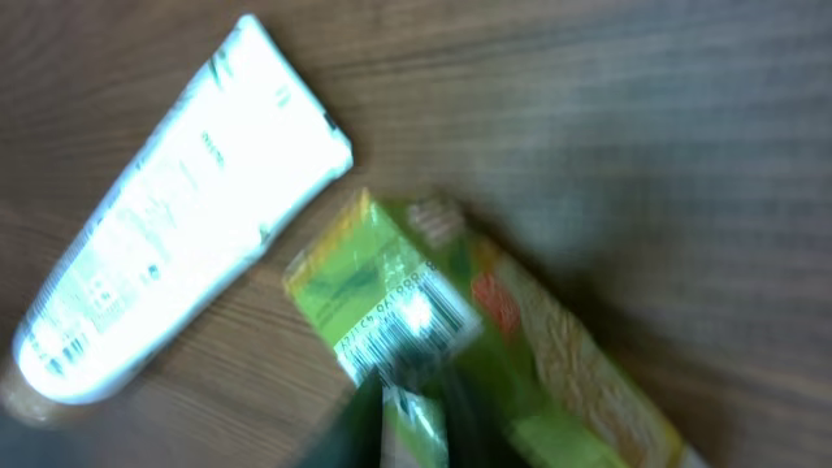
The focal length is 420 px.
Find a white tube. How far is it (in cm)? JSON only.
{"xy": [247, 148], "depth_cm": 16.0}
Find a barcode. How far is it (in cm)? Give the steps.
Location: (420, 324)
Endpoints: (377, 305), (436, 370)
Apparent size = sqrt((436 - 377)^2 + (370 - 305)^2) = 88 px
Physical size ≈ 2.0 cm
Depth = focal length * physical size / apparent size = 420 * 2.0 / 88 = 9.5 cm
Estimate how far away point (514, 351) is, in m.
0.10
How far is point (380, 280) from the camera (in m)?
0.10
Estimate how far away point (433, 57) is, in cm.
14.8
